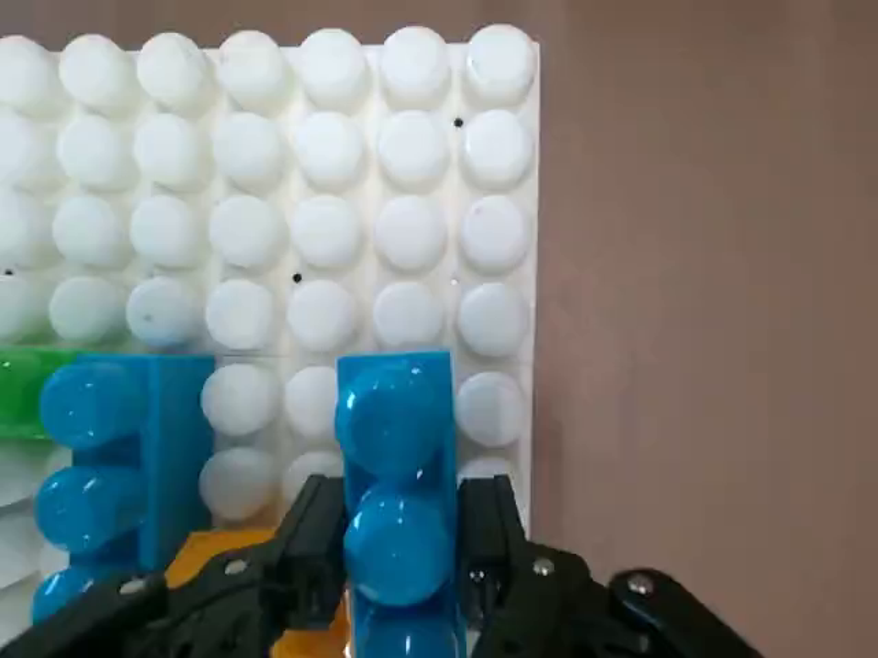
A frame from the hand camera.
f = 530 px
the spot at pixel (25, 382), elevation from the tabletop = 2.7 inches
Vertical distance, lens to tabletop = 8.9 inches
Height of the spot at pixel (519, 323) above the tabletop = 1.5 inches
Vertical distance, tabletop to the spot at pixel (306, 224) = 1.4 inches
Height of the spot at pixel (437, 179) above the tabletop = 1.2 inches
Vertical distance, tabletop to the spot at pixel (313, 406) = 1.4 inches
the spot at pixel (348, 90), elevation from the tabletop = 1.4 inches
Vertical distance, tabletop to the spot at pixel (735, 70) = 0.0 inches
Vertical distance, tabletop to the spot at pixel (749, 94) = 0.0 inches
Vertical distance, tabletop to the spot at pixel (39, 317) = 1.2 inches
